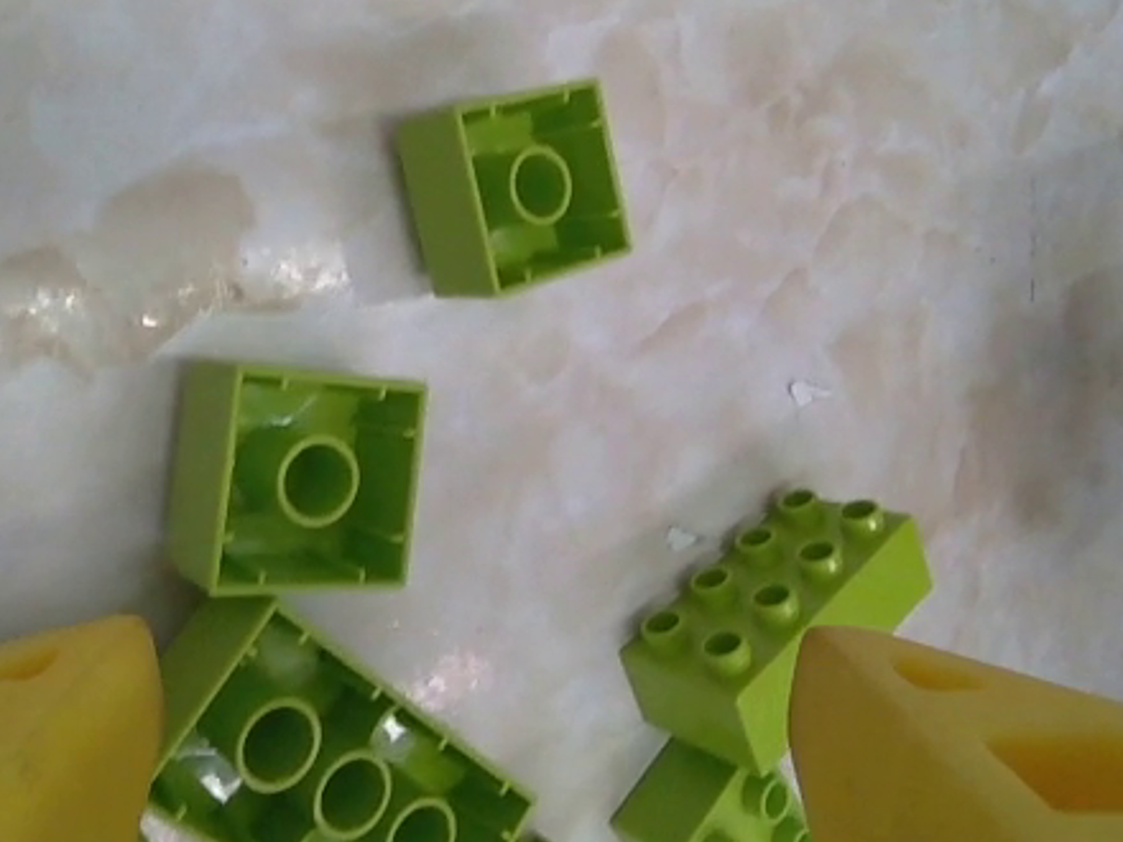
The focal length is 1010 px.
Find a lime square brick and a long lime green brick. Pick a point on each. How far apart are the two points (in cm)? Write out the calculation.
Lime square brick: pixel (511, 177), depth ≈ 16.7 cm
Long lime green brick: pixel (708, 662), depth ≈ 19.1 cm
Gap in the image plane ≈ 9.7 cm
Depth gap = 19.1 - 16.7 = 2.4 cm
Distance = sqrt(gap in the image plane^2 + depth gap^2) = sqrt(9.7^2 + 2.4^2) = 10.0 cm
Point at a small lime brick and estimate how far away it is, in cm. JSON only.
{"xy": [715, 833], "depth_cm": 19.8}
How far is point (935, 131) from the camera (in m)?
0.277
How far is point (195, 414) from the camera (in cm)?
14.8
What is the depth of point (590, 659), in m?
0.205
